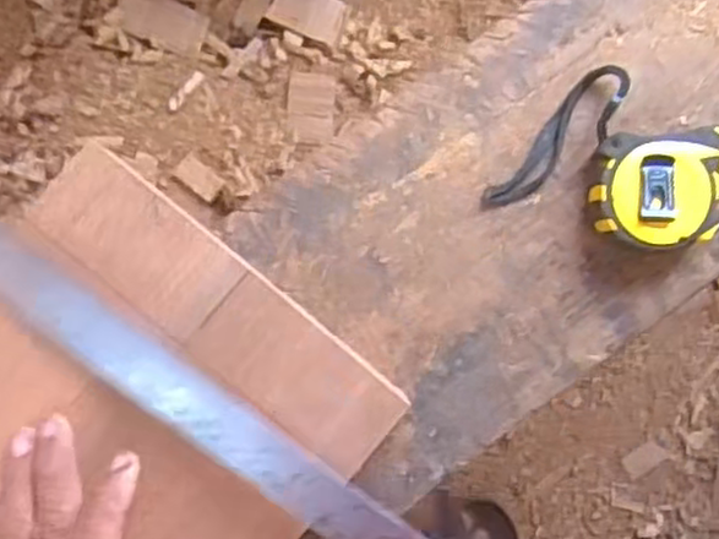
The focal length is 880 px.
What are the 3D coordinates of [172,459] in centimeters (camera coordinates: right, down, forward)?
(-8.8, 9.4, 43.8)

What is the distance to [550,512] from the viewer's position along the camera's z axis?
1.067 metres

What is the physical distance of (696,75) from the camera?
0.475m

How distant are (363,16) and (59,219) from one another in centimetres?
57.1

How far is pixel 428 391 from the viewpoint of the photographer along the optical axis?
0.475 m

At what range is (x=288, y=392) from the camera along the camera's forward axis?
445 millimetres

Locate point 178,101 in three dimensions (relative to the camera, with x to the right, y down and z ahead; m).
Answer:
(-0.171, -0.163, 0.916)

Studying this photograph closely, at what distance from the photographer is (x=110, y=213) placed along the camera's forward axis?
0.446 meters

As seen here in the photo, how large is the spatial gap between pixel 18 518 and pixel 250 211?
185 millimetres

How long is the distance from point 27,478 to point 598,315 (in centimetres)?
29.6

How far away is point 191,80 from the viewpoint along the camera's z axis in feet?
3.031

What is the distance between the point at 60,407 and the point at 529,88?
0.290 m

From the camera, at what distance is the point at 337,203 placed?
18.90 inches

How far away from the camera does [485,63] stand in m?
0.480

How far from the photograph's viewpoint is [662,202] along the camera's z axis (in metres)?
0.440

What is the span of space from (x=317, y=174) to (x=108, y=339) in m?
0.137

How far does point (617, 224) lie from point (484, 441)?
0.456 feet

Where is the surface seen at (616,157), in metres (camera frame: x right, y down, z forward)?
(0.135, -0.058, 0.448)
